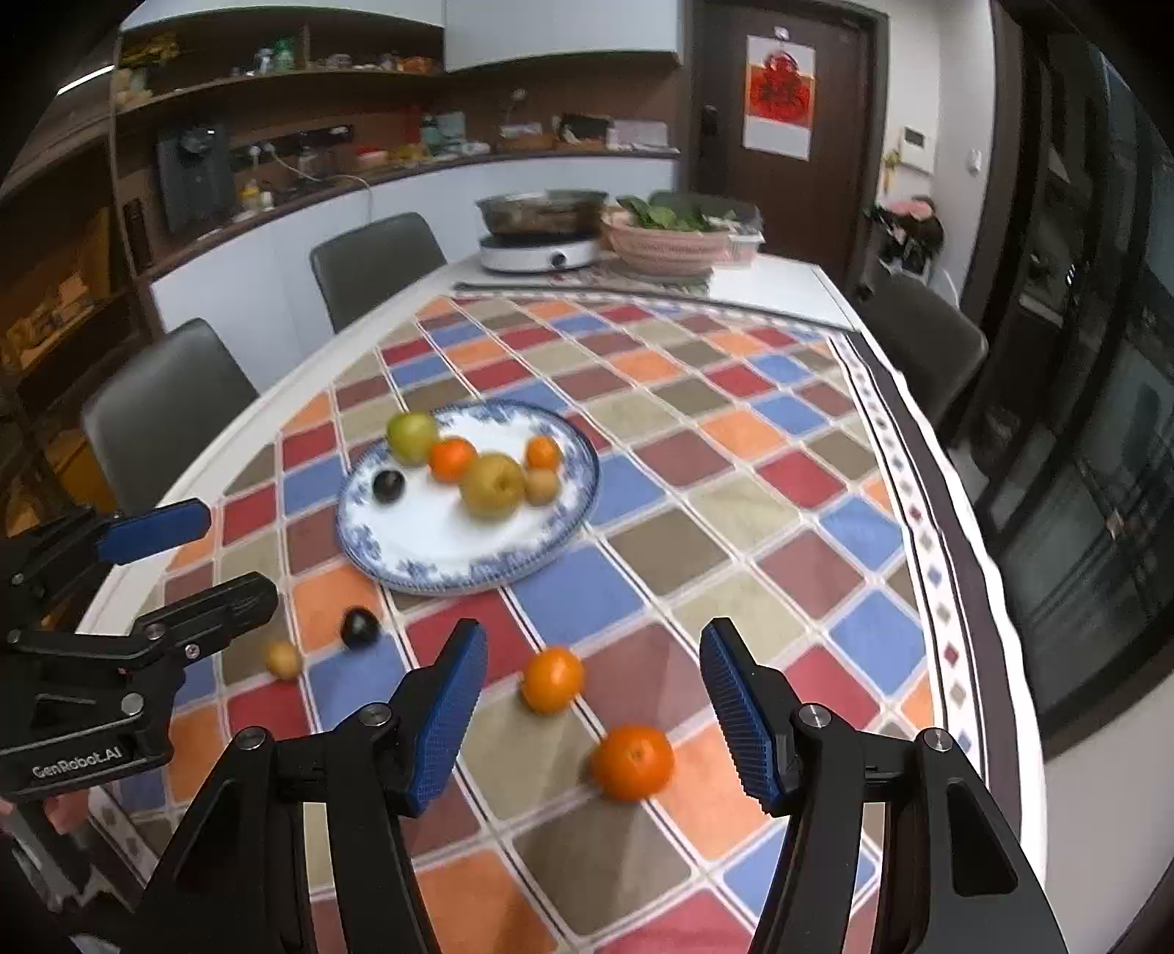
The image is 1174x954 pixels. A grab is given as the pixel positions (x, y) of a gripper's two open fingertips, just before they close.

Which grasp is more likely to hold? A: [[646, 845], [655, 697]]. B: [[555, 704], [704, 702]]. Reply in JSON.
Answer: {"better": "A", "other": "misses"}

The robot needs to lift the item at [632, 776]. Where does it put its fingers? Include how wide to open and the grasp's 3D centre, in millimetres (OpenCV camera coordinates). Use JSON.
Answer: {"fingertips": [[575, 749], [688, 785]], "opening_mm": 62, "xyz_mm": [19, 134, 202]}

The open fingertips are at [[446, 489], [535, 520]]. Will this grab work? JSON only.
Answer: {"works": true}

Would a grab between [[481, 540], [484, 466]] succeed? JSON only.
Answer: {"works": true}

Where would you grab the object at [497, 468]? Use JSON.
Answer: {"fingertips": [[453, 481], [538, 517]]}

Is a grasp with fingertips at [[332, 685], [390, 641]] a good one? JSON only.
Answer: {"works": false, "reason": "slips"}

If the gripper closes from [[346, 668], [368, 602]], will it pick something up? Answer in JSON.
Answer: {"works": true}

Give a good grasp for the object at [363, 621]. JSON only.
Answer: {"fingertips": [[336, 658], [391, 612]]}

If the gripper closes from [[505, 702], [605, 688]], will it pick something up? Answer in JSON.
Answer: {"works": true}

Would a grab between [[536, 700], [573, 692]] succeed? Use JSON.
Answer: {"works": false, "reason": "too_narrow"}

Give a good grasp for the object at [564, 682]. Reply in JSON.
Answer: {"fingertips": [[506, 698], [602, 679]]}

